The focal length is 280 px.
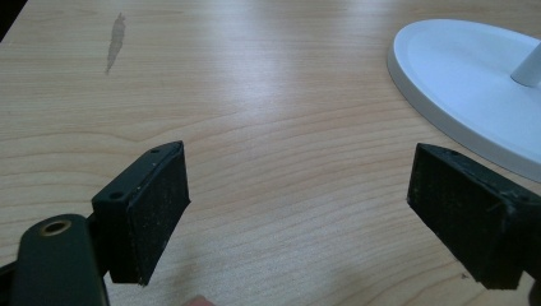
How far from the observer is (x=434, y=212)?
0.281ft

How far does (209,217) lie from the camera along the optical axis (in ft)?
0.404

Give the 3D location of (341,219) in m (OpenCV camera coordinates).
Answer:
(0.033, 0.031, 0.130)

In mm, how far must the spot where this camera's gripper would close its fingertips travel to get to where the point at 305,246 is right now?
39

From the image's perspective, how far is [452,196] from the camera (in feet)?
0.255

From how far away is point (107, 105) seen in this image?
0.533 ft

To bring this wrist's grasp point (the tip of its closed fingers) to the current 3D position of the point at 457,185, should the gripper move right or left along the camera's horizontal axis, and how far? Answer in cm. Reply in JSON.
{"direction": "right", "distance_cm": 4.2}

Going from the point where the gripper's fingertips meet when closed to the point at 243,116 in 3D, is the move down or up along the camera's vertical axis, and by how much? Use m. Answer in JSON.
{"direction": "up", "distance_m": 0.024}

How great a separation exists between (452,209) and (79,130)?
171 mm

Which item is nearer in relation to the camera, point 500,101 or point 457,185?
point 457,185

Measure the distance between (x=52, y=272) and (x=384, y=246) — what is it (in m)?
0.118

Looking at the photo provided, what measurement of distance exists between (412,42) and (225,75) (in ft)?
0.554

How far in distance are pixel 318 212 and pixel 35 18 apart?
263 millimetres

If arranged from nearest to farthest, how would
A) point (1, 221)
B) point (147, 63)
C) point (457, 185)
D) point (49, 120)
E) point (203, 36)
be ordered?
point (457, 185) → point (1, 221) → point (49, 120) → point (147, 63) → point (203, 36)

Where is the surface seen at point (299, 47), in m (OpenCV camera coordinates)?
(0.024, -0.089, 0.233)

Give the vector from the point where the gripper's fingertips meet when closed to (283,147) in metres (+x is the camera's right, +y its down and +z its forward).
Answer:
(-0.002, -0.005, 0.045)

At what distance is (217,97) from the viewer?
0.586 ft

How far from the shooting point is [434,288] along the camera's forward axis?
0.113 meters

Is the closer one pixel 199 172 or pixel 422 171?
pixel 422 171

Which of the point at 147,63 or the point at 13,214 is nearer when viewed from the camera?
the point at 13,214

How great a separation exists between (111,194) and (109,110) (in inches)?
4.62

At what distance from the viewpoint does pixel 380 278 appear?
0.113 m

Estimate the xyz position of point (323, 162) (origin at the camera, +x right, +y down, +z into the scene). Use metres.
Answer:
(0.029, 0.005, 0.152)

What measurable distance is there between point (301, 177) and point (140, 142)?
87mm

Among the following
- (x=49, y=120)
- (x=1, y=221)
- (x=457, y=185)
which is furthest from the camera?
(x=49, y=120)

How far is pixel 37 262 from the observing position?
0.168ft

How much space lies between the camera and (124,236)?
0.206 ft
